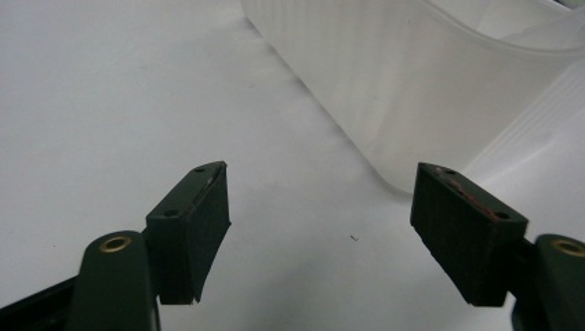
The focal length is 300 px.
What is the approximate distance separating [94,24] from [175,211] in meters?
0.249

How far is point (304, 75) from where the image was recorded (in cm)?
18.9

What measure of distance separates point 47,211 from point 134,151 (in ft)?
0.163

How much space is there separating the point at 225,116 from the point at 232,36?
8.5cm

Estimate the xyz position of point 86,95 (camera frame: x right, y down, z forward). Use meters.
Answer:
(-0.134, -0.045, 0.193)

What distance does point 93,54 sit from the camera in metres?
0.217

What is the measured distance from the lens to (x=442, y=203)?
0.282ft

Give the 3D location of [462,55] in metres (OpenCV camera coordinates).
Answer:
(0.050, -0.033, 0.088)

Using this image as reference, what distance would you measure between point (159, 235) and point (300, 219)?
0.089m

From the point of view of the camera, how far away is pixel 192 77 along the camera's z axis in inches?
8.09

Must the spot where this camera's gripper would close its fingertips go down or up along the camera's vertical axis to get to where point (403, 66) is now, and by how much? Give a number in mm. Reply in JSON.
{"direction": "up", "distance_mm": 44}

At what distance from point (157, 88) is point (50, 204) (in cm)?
9.2

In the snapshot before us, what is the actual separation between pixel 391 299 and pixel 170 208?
103 mm

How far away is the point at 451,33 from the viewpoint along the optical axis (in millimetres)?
86

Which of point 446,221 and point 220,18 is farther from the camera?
point 220,18

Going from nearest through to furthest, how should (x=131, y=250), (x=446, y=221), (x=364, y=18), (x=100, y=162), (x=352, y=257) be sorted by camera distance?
(x=131, y=250) < (x=446, y=221) < (x=364, y=18) < (x=352, y=257) < (x=100, y=162)

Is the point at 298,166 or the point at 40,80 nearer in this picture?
the point at 298,166

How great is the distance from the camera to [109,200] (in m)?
0.151

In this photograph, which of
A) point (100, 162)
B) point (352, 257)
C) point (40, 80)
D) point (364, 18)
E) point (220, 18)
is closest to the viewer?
point (364, 18)

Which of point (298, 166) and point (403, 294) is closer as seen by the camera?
point (403, 294)

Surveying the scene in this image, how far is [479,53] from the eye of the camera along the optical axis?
0.276 feet

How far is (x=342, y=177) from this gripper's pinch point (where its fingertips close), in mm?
53

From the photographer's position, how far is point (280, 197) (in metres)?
0.155

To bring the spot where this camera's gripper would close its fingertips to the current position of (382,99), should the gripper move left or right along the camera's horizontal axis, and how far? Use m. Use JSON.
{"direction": "right", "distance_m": 0.029}

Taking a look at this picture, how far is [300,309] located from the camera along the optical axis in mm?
125

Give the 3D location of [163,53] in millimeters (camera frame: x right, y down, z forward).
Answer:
(-95, -83, 220)

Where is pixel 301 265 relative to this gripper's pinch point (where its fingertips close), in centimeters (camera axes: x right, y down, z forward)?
(-0.6, 3.8, 2.2)
